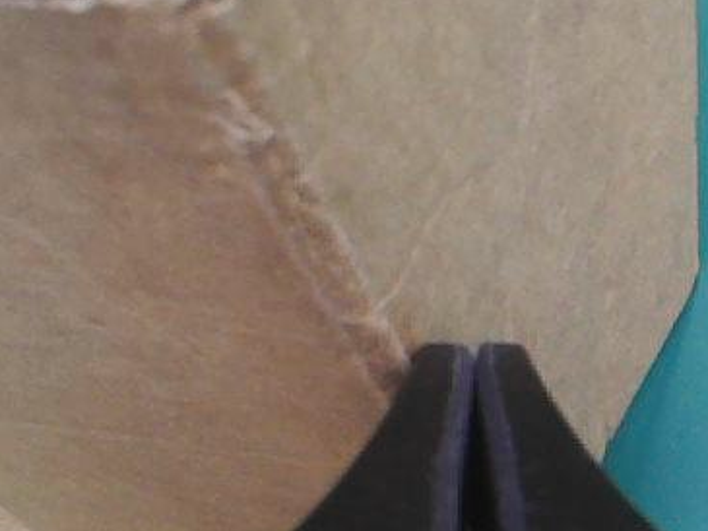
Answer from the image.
[INFO] gripper-frame offset to the box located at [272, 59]: 1.7 centimeters to the left; 5.3 centimeters up; 2.4 centimeters back
